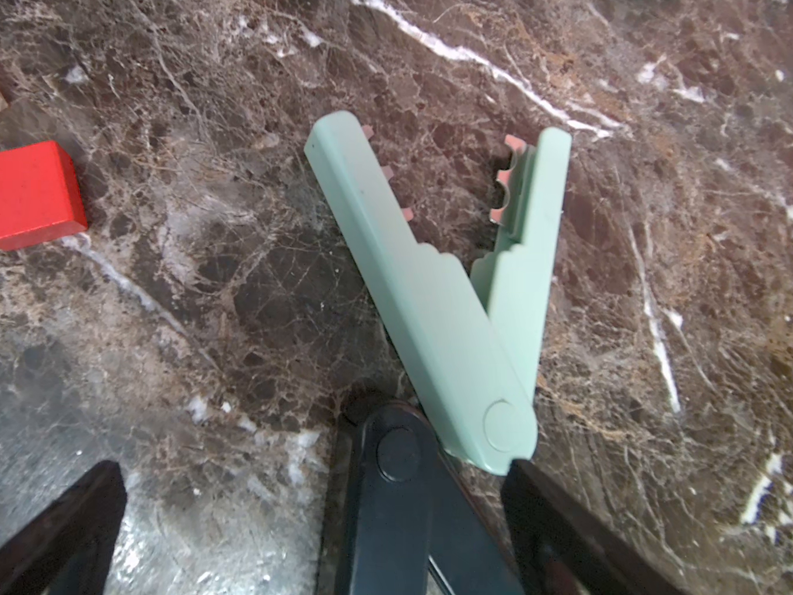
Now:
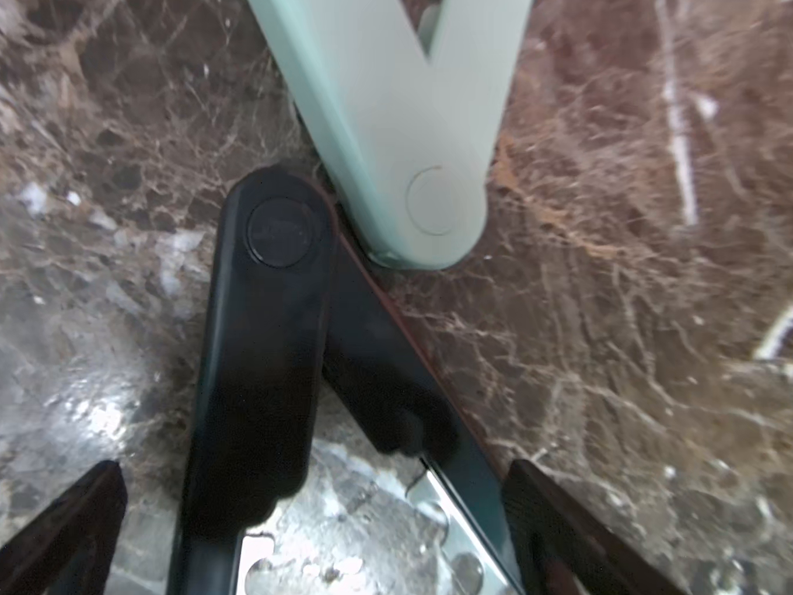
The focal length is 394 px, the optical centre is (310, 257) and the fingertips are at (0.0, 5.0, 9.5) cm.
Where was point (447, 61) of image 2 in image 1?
[501, 319]
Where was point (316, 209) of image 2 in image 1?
[423, 435]
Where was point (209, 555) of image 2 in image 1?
out of view
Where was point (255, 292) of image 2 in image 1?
[383, 503]
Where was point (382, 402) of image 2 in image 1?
[471, 583]
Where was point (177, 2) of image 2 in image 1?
[302, 256]
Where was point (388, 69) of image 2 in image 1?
[465, 330]
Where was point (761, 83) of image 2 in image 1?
[711, 300]
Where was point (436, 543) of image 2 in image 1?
out of view
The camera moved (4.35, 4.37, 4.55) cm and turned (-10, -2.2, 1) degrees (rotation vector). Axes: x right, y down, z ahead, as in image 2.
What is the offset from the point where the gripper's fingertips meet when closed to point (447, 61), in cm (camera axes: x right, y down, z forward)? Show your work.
Match in image 1: (501, 319)
Lens distortion: small, but non-square pixels can throw off triangulation
Depth ≈ 10.7 cm
Right of the camera ≈ 3.7 cm
Down from the camera ≈ -5.0 cm
From the fingertips = (right, down, depth) − fingertips = (3.7, -5.0, 10.7) − (0.0, 5.0, 9.5) = (3.7, -10.0, 1.2) cm
Is that point where the fingertips would close? no
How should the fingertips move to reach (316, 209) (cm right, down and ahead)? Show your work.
Match in image 1: (423, 435)
Lens distortion: small, but non-square pixels can throw off triangulation
Depth ≈ 9.7 cm
Right of the camera = (x − centre x) × depth ÷ focal length = (316 − 310) × 9.7 ÷ 394 = 0.1 cm
Down from the camera = (y − centre y) × depth ÷ focal length = (209 − 257) × 9.7 ÷ 394 = -1.2 cm
From the fingertips = (right, down, depth) − fingertips = (0.1, -1.2, 9.7) − (0.0, 5.0, 9.5) = (0.1, -6.2, 0.2) cm
Is that point where the fingertips would close? no
